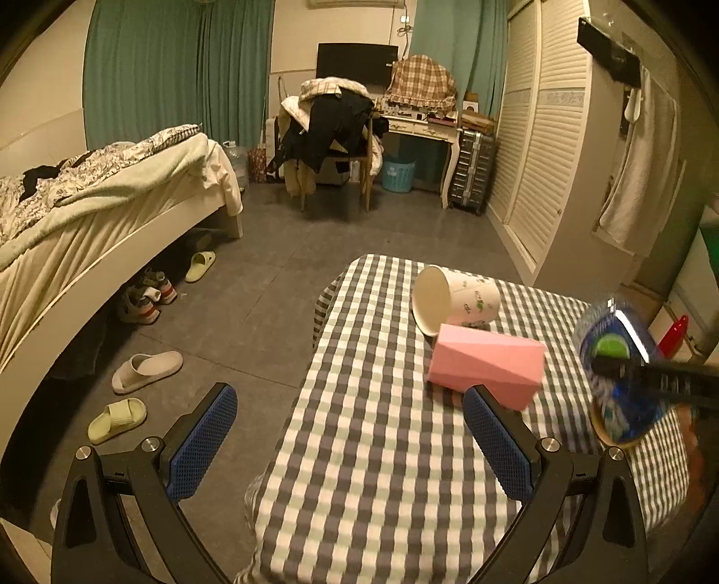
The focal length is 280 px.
From where the picture was taken, the white paper cup at (454, 301) is about 9.5 in away.
The spot at (345, 74) lies at roughly 72.9 in from the camera.
Looking at the spot at (464, 520) and the spot at (205, 437), the camera sits closer to the spot at (205, 437).
Out of the spot at (205, 304) and the spot at (349, 171), the one further from the camera is the spot at (349, 171).
The white paper cup at (454, 301) and the spot at (205, 437) sit about 8.9 in from each other.
From where the picture was taken, the spot at (292, 217) is about 68.7 in away.
The picture puts the spot at (493, 509) at a depth of 5.7 in.
